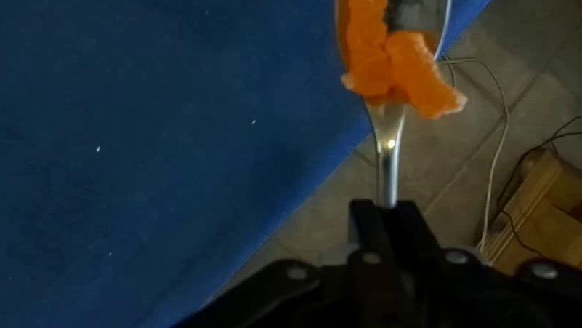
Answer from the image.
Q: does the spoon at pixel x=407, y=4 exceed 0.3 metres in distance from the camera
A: no
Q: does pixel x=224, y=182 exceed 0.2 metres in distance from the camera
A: yes
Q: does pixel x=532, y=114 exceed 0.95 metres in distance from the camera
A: yes
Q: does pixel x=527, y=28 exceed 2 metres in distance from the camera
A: no
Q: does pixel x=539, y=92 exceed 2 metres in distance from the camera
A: no
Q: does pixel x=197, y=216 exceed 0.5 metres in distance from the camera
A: no
